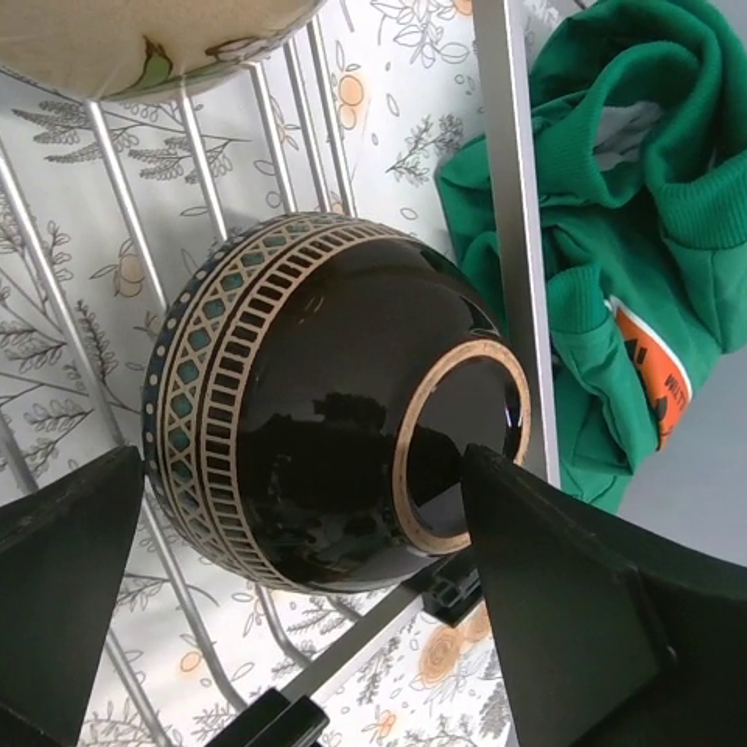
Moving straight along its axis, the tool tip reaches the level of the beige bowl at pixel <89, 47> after 0.035 metres.
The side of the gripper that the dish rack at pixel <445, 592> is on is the right.
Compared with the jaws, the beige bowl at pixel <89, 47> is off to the left.
